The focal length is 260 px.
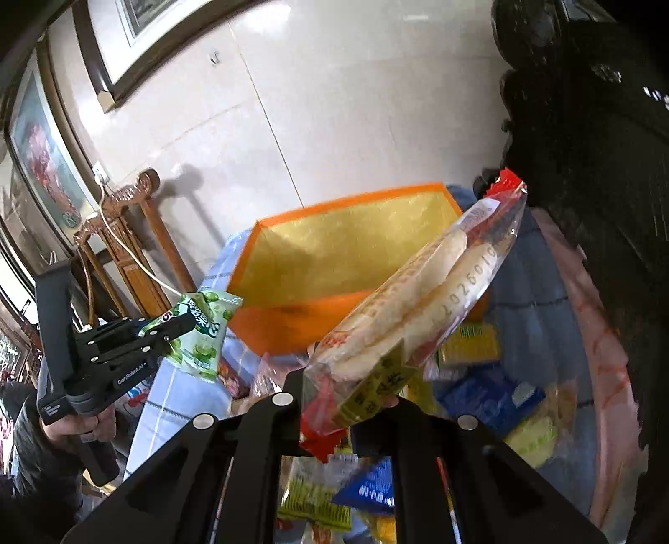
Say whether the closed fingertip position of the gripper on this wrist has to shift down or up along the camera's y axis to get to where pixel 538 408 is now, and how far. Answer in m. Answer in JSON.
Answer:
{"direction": "down", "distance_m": 0.082}

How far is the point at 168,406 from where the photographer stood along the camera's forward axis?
0.352 metres

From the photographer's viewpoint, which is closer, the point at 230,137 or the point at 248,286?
the point at 248,286

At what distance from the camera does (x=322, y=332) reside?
31.3cm

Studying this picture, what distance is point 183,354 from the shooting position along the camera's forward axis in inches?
8.73

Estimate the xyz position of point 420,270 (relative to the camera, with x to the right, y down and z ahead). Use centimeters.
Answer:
(2.3, -0.3, 6.7)

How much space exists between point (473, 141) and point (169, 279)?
3.641 feet

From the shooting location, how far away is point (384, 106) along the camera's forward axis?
15.20 inches

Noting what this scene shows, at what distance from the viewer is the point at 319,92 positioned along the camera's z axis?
383 millimetres

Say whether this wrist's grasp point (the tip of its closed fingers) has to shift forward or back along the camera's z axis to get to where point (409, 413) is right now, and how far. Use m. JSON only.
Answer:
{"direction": "back", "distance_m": 0.058}

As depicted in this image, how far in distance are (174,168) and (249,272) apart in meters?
0.433

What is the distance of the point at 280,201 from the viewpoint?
587 millimetres

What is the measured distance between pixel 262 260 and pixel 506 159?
18.38 inches

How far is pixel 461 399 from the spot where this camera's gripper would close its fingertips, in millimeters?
198

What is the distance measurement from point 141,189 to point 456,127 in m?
0.671

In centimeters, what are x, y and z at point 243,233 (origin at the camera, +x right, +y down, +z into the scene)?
(-24.8, -13.5, 65.9)

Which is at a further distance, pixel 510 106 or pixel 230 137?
pixel 230 137

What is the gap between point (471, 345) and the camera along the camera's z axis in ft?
0.865

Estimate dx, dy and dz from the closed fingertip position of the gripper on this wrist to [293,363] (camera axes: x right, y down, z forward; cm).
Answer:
(-6.0, 7.8, 22.6)

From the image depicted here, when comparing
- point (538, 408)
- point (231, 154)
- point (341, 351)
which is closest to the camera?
point (341, 351)

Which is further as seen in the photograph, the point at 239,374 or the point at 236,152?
the point at 236,152

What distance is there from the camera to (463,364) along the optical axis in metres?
0.256

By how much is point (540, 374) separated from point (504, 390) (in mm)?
96

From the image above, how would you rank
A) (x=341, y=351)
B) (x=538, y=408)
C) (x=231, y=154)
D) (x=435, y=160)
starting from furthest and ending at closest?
(x=231, y=154) → (x=435, y=160) → (x=538, y=408) → (x=341, y=351)

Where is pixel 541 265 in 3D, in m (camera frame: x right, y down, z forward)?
(0.348, -0.030, 0.330)

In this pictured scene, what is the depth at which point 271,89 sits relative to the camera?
38.5 centimetres

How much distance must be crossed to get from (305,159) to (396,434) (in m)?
0.536
